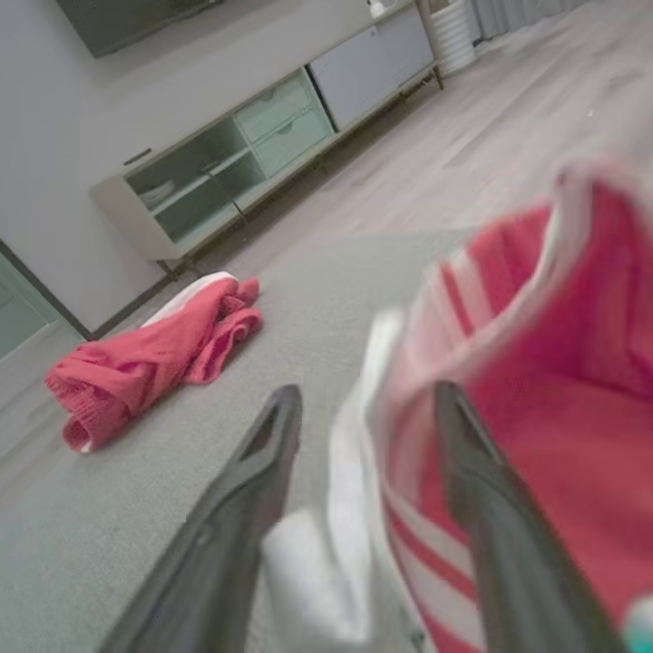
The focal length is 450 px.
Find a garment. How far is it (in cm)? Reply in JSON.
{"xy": [108, 382], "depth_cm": 33.6}
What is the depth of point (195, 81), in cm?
200.3
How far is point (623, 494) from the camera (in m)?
0.151
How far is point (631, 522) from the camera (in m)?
0.146
